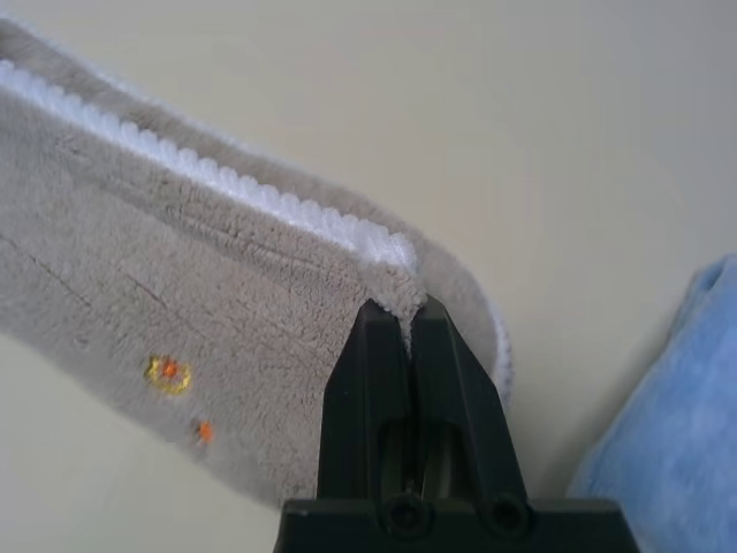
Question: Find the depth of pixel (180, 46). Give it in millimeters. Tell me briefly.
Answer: About 231 millimeters from the camera.

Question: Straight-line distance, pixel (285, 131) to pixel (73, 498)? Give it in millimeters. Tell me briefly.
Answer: The distance is about 184 millimeters.

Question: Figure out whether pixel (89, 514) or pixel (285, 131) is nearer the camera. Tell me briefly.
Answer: Pixel (89, 514) is nearer.

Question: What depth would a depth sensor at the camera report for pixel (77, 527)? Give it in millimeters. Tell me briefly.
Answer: It's roughly 181 millimeters from the lens.

